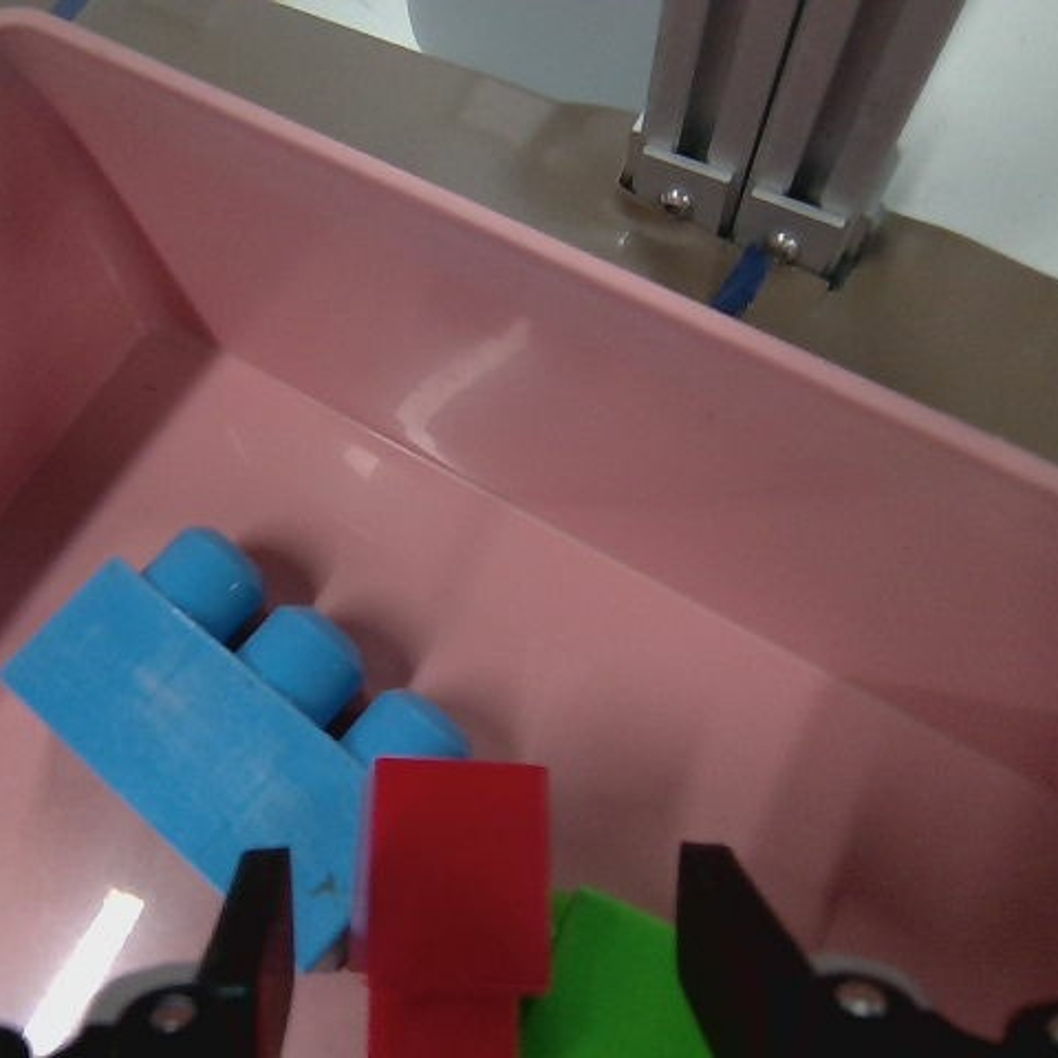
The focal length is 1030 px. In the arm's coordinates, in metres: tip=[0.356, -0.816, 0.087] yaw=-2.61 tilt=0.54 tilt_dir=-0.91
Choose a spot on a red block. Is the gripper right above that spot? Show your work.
Red block: at (459, 880)
Going straight down, the gripper lands at: (483, 898)
Offset right in the image ≈ -0.003 m
Offset up in the image ≈ 0.002 m
Image right, in the arm's axes = (cos(yaw), sin(yaw)) = (cos(-2.61), sin(-2.61)) = (-0.862, -0.507)
Image up, in the arm's axes = (-sin(yaw), cos(yaw)) = (0.507, -0.862)
Move = offset right × image right + offset up × image up = -0.003 × (-0.862, -0.507) + 0.002 × (0.507, -0.862) = (0.004, 0.000) m
Goal = tip + move = (0.356, -0.816) + (0.004, 0.000) = (0.360, -0.816) m
Length of the move = √(0.004² + 0.000²) = 0.004 m
Lined up (within 0.02 m)? 0.004 < 0.02, so yes
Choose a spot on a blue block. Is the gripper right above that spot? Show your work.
Blue block: at (195, 684)
Going straight down, the gripper lands at: (483, 898)
Offset right in the image ≈ -0.063 m
Offset up in the image ≈ 0.050 m
Image right, in the arm's axes = (cos(yaw), sin(yaw)) = (cos(-2.61), sin(-2.61)) = (-0.862, -0.507)
Image up, in the arm's axes = (-sin(yaw), cos(yaw)) = (0.507, -0.862)
Move = offset right × image right + offset up × image up = -0.063 × (-0.862, -0.507) + 0.050 × (0.507, -0.862) = (0.080, -0.011) m
Goal = tip + move = (0.356, -0.816) + (0.080, -0.011) = (0.436, -0.827) m
Length of the move = √(0.080² + (-0.011)²) = 0.081 m
Lined up (within 0.02 m)? 0.081 ≥ 0.02, so no
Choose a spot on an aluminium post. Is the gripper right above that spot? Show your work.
Aluminium post: at (768, 109)
Going straight down, the gripper lands at: (483, 898)
Offset right in the image ≈ 0.076 m
Offset up in the image ≈ 0.179 m
Image right, in the arm's axes = (cos(yaw), sin(yaw)) = (cos(-2.61), sin(-2.61)) = (-0.862, -0.507)
Image up, in the arm's axes = (-sin(yaw), cos(yaw)) = (0.507, -0.862)
Move = offset right × image right + offset up × image up = 0.076 × (-0.862, -0.507) + 0.179 × (0.507, -0.862) = (0.025, -0.193) m
Goal = tip + move = (0.356, -0.816) + (0.025, -0.193) = (0.381, -1.009) m
Length of the move = √(0.025² + (-0.193)²) = 0.195 m
Lined up (within 0.02 m)? 0.195 ≥ 0.02, so no
